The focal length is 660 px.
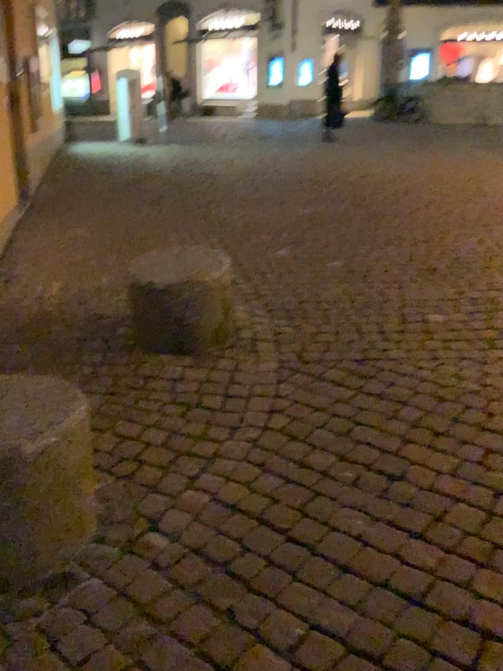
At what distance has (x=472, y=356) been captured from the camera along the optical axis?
9.68 ft

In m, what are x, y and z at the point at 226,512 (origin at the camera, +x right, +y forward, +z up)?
(-0.08, 2.03, -0.54)

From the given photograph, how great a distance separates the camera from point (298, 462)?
7.38 feet

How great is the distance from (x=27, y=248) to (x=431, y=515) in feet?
11.3

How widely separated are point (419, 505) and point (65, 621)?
3.43 feet

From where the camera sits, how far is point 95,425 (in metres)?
2.48

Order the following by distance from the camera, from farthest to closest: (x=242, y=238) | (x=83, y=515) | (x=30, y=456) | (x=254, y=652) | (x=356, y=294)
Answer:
(x=242, y=238) → (x=356, y=294) → (x=83, y=515) → (x=30, y=456) → (x=254, y=652)

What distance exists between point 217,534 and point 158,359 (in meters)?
1.18

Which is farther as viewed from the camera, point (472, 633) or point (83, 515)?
point (83, 515)

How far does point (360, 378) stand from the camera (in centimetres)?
279

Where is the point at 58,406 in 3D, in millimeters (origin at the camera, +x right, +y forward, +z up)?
(-530, 1818, -195)

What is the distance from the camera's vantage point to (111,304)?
359 cm

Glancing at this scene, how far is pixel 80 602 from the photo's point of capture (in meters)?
1.71

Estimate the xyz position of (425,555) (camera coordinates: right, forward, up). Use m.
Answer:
(0.47, 1.80, -0.59)

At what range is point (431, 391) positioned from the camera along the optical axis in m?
2.66

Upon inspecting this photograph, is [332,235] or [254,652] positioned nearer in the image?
[254,652]

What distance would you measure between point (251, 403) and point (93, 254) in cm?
224

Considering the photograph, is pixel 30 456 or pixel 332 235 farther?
pixel 332 235

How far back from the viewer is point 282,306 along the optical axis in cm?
361

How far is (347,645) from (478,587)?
15.2 inches

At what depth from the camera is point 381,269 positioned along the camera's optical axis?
4.18 m

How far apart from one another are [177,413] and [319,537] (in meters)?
0.88

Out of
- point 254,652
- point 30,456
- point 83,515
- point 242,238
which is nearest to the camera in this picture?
point 254,652
